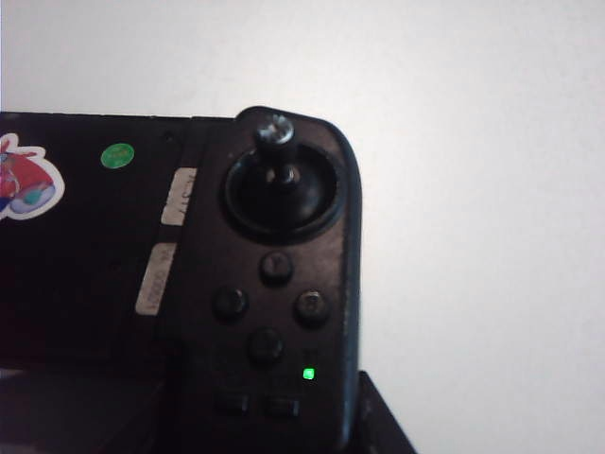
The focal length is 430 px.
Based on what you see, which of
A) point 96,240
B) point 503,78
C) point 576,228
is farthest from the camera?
point 503,78

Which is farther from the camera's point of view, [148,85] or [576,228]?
[148,85]

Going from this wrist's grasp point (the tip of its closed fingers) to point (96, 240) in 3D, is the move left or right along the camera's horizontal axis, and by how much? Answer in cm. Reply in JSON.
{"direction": "left", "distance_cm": 4.9}

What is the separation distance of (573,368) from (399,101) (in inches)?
4.55

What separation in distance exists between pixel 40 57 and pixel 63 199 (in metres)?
0.12

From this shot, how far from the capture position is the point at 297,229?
0.10 m

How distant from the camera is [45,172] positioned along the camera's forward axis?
0.430 ft

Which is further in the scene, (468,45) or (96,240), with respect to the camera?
(468,45)

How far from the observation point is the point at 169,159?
13.0 cm

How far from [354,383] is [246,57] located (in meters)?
0.16

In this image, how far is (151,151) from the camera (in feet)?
0.43

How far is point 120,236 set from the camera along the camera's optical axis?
118 millimetres

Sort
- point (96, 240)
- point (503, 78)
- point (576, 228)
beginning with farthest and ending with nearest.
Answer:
point (503, 78) > point (576, 228) > point (96, 240)

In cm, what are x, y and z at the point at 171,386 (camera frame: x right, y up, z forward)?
(-2.8, -3.3, 8.9)

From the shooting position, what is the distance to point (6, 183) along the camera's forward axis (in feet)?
0.43

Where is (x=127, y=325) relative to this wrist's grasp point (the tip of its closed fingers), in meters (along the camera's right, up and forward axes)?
(-0.036, 0.012, 0.011)

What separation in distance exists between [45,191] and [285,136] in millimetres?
82

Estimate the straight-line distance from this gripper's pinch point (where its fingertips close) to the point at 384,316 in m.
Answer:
0.06

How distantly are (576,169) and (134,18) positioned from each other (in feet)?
0.69

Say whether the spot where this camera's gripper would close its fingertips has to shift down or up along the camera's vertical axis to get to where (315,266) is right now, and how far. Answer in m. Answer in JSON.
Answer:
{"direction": "up", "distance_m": 0.028}

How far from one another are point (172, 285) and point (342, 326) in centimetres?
3.9

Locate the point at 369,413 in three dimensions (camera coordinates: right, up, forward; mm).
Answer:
(12, -36, 83)

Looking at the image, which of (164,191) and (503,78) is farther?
(503,78)

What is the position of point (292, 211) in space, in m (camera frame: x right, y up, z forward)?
(-0.003, 0.003, 0.097)

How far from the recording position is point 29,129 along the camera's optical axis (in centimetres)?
14.0

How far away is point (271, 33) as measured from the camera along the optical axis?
8.06 inches

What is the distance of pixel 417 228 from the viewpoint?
0.15 m
